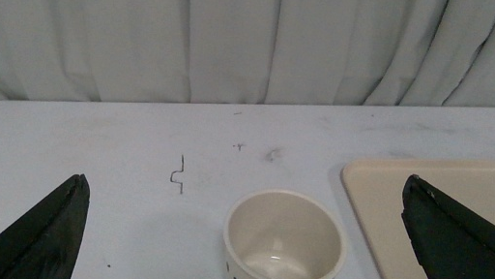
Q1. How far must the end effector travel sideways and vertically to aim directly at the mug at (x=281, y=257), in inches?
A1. 2.7 to the right; 10.1 down

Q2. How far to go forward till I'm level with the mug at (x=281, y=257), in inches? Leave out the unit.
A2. 6.7

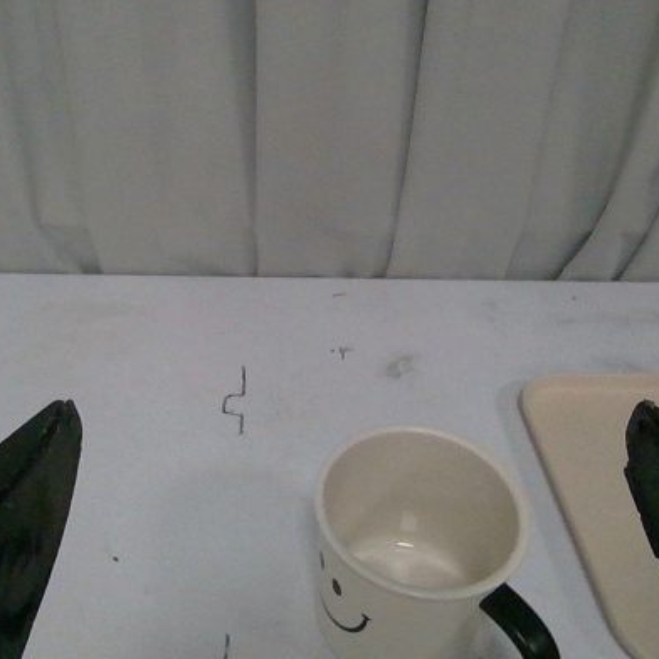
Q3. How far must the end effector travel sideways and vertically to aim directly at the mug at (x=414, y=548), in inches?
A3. 2.7 to the right; 10.2 down

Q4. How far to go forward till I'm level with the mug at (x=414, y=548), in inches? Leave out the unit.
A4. 6.7

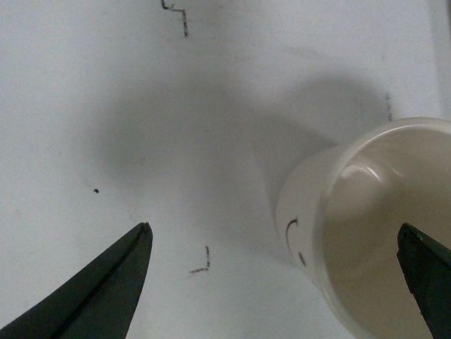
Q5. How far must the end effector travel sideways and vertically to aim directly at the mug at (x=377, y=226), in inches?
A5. 3.2 to the right; 2.7 down

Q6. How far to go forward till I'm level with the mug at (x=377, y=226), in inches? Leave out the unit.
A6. 3.0

